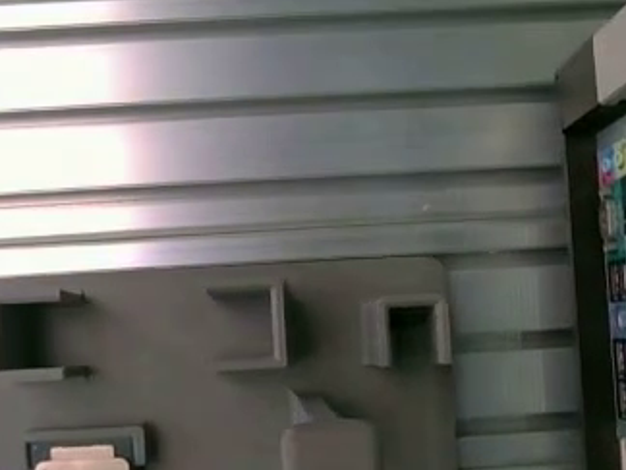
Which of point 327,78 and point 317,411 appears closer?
point 317,411

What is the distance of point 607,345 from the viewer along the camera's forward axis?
0.35 metres

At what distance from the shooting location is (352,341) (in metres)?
0.36

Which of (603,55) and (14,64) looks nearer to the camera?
(603,55)

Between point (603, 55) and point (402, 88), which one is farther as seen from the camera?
point (402, 88)

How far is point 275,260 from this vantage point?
368 mm

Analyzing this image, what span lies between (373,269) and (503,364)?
0.253 feet

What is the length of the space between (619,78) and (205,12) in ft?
0.63

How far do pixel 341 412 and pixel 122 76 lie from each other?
192 millimetres

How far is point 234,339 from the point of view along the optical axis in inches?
14.00

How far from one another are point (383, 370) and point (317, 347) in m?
0.03

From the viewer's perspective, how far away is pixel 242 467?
34.8cm

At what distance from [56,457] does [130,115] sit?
6.47 inches

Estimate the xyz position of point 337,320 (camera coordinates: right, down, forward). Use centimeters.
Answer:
(1.1, 4.0, 36.1)

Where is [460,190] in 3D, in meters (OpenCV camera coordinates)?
(0.071, -0.021, 0.378)

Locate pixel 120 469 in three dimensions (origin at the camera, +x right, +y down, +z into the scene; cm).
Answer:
(-8.6, 10.4, 33.0)

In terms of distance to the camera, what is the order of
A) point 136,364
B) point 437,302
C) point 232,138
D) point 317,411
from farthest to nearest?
point 232,138
point 136,364
point 437,302
point 317,411

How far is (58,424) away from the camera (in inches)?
13.59

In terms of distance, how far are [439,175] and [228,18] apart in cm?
12.7

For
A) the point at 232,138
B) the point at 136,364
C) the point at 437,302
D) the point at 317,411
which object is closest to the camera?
the point at 317,411

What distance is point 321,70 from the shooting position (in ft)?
1.25

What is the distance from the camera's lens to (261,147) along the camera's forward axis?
0.37 m

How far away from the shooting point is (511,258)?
375 mm
